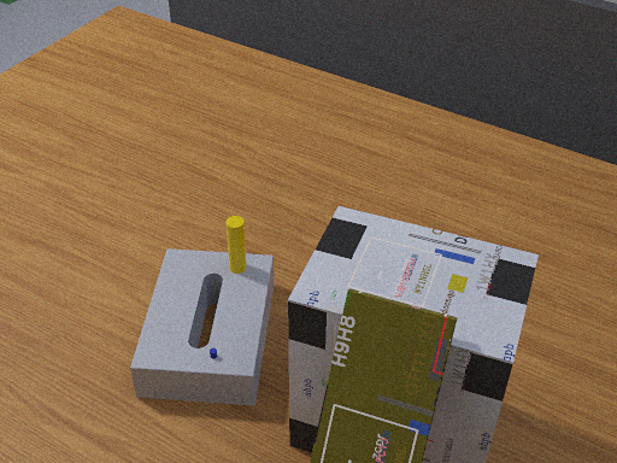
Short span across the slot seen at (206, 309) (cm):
1.6
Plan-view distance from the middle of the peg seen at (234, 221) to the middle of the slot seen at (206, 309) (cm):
5.0
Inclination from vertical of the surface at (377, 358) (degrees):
34
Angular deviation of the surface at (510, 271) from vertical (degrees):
90
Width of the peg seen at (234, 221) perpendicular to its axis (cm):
1.4
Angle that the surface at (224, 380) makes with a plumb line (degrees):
1
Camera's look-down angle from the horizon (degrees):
42
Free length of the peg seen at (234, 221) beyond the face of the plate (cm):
4.9
